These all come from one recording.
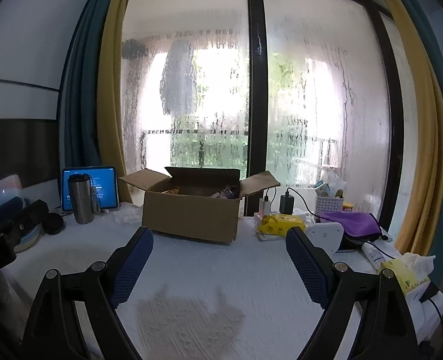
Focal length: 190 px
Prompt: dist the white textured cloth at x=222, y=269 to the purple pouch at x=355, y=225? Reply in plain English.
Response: The 3D distance between the white textured cloth at x=222, y=269 and the purple pouch at x=355, y=225 comes to 39.6 cm.

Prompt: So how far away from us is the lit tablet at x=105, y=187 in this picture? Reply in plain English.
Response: The distance between the lens and the lit tablet at x=105, y=187 is 62.7 cm.

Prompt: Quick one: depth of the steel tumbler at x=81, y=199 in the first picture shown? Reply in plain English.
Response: The depth of the steel tumbler at x=81, y=199 in the first picture shown is 47.3 cm.

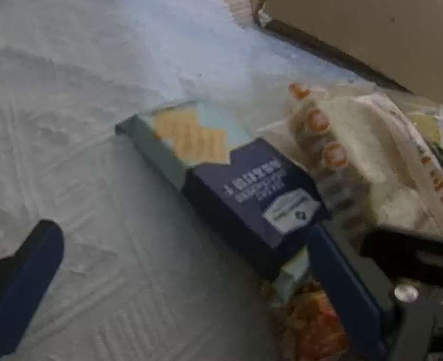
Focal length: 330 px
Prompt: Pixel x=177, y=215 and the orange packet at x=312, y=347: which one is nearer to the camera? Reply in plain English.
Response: Between the orange packet at x=312, y=347 and pixel x=177, y=215, the nearer to the camera turns out to be the orange packet at x=312, y=347.

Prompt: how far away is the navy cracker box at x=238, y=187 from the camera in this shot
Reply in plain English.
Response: The distance between the camera and the navy cracker box at x=238, y=187 comes out to 14.0 cm.

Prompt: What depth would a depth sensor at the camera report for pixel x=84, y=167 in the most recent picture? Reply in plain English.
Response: Pixel x=84, y=167 in the most recent picture sits 15.1 cm from the camera.

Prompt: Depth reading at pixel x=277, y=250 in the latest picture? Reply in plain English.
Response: Pixel x=277, y=250 in the latest picture has a depth from the camera of 12.3 cm.

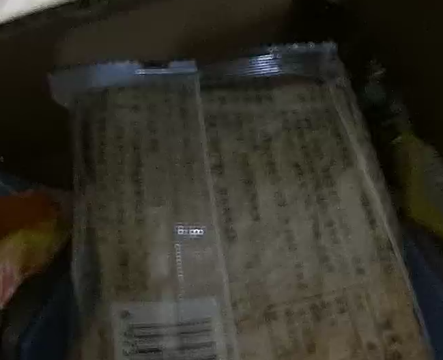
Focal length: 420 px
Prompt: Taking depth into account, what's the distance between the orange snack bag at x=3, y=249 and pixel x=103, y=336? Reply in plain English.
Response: As the crow flies, the orange snack bag at x=3, y=249 to pixel x=103, y=336 is 6.4 cm.

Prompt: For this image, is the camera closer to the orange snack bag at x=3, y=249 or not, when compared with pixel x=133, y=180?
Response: No.

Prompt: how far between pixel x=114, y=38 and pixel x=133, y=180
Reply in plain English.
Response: The distance from pixel x=114, y=38 to pixel x=133, y=180 is 12.5 cm.

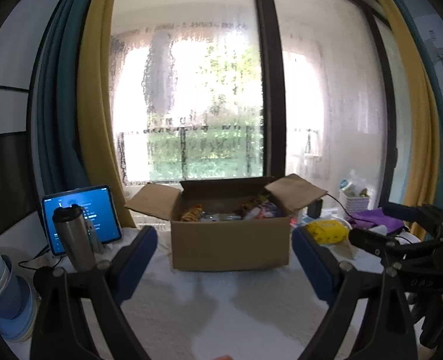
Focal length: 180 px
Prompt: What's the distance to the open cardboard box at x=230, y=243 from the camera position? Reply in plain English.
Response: The open cardboard box at x=230, y=243 is at a depth of 35.7 cm.

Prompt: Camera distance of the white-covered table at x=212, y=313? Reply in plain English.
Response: The range from the camera to the white-covered table at x=212, y=313 is 26.3 cm.

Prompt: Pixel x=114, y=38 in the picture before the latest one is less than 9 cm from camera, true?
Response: No.

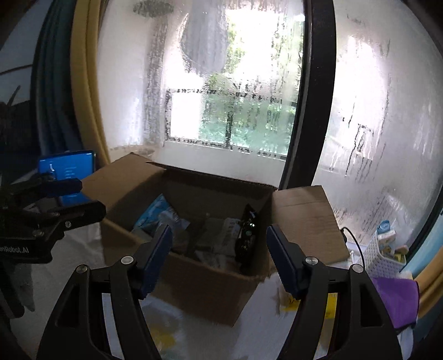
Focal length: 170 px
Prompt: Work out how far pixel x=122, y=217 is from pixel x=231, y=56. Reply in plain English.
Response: The estimated distance from pixel x=231, y=56 to pixel x=122, y=217 is 44.6 cm.

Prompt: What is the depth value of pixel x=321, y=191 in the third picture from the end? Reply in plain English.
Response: Seen from the camera, pixel x=321, y=191 in the third picture from the end lies at a depth of 11.2 cm.

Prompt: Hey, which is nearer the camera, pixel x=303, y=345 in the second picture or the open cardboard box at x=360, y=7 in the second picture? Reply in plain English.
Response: Between pixel x=303, y=345 in the second picture and the open cardboard box at x=360, y=7 in the second picture, the lens is nearest to pixel x=303, y=345 in the second picture.

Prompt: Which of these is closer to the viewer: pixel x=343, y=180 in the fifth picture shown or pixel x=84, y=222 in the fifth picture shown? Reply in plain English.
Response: Checking pixel x=343, y=180 in the fifth picture shown against pixel x=84, y=222 in the fifth picture shown, the one with less depth is pixel x=84, y=222 in the fifth picture shown.

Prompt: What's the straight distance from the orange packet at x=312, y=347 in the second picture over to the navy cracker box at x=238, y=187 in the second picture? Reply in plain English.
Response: A string stretched from the orange packet at x=312, y=347 in the second picture to the navy cracker box at x=238, y=187 in the second picture would measure 7.5 cm.

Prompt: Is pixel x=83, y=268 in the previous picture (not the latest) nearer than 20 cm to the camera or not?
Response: No.

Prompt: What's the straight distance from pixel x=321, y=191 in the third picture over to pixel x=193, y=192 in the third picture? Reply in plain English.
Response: In the real scene, pixel x=321, y=191 in the third picture and pixel x=193, y=192 in the third picture are separated by 3.5 cm, point to point.

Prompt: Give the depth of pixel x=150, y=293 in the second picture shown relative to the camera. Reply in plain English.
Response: Seen from the camera, pixel x=150, y=293 in the second picture shown lies at a depth of 13.2 cm.

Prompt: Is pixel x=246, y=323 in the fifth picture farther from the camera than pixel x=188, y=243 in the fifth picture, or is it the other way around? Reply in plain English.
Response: Comparing pixel x=246, y=323 in the fifth picture with pixel x=188, y=243 in the fifth picture, the object at greater depth is pixel x=188, y=243 in the fifth picture.

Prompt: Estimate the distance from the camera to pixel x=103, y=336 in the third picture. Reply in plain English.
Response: By my estimate, pixel x=103, y=336 in the third picture is 8.8 cm from the camera.

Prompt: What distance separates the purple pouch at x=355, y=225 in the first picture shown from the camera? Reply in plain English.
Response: Looking through the camera, the purple pouch at x=355, y=225 in the first picture shown is about 42.8 cm away.

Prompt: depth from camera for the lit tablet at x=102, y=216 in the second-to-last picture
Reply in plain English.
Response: The distance between the lens and the lit tablet at x=102, y=216 in the second-to-last picture is 44.0 cm.

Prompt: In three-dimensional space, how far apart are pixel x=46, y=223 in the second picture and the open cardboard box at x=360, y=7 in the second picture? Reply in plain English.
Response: The segment joining pixel x=46, y=223 in the second picture and the open cardboard box at x=360, y=7 in the second picture has a length of 30.6 cm.

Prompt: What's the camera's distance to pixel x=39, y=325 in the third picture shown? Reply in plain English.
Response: The camera sees pixel x=39, y=325 in the third picture shown at a depth of 7.7 cm.

